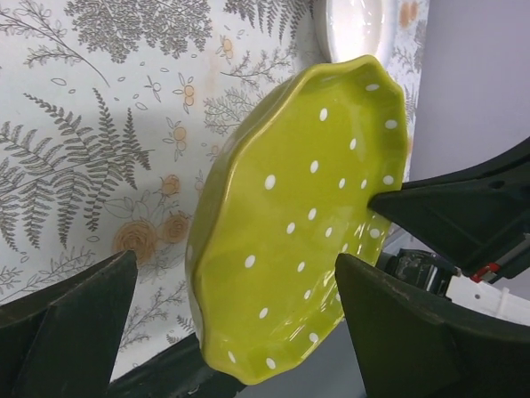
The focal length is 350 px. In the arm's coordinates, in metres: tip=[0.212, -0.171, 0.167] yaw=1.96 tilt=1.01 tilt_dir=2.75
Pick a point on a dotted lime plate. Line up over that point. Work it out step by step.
Dotted lime plate: at (293, 180)
Going straight down, the gripper lands at: (217, 253)
Error right in the picture: about 0.052 m
Error up in the picture: about 0.029 m
Picture right, in the arm's axes = (cos(yaw), sin(yaw)) = (cos(1.96), sin(1.96)) = (-0.379, 0.925)
Picture up, in the arm's axes = (-sin(yaw), cos(yaw)) = (-0.925, -0.379)
Move = error right * picture right + error up * picture up = 0.052 * (-0.379, 0.925) + 0.029 * (-0.925, -0.379) = (-0.047, 0.037) m
Target = tip + move = (0.212, -0.171) + (-0.047, 0.037) = (0.165, -0.134) m
Length of the move = sqrt((-0.047)^2 + 0.037^2) = 0.060 m
Lined up to begin with (within 0.02 m)? 0.060 >= 0.02, so no
